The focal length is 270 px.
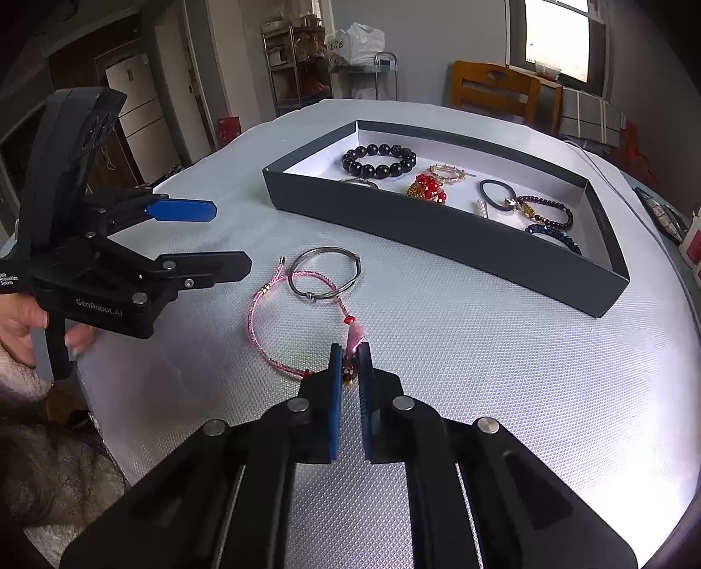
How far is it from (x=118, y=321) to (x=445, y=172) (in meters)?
0.300

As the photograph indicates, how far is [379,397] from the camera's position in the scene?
78 mm

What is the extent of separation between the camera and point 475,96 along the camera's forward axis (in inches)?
34.98

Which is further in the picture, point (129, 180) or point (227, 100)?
point (129, 180)

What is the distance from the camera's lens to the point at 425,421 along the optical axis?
65 millimetres

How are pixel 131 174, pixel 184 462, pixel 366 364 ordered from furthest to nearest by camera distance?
1. pixel 131 174
2. pixel 366 364
3. pixel 184 462

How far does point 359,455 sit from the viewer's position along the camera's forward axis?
0.103 m

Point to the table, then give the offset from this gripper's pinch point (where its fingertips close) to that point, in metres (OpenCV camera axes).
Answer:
(482,394), offset (0.066, 0.017, -0.015)

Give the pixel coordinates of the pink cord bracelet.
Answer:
(262, 337)

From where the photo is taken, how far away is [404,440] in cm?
6.5

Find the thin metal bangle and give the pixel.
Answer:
[325, 273]

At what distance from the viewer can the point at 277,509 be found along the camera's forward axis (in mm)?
38

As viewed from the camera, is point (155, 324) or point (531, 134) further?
point (531, 134)

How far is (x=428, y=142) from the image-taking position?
271mm

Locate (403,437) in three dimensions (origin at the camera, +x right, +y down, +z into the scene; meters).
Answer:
(0.016, 0.042, 0.066)

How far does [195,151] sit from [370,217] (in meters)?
3.465

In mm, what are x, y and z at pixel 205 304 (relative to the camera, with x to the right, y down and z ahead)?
(-99, 12, 170)

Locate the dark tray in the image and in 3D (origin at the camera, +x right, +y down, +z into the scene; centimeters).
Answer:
[438, 231], at (5.9, -3.6, 16.5)

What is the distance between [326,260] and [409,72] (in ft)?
4.388

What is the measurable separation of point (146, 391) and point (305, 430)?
0.433 feet

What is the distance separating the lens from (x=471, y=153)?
252 millimetres
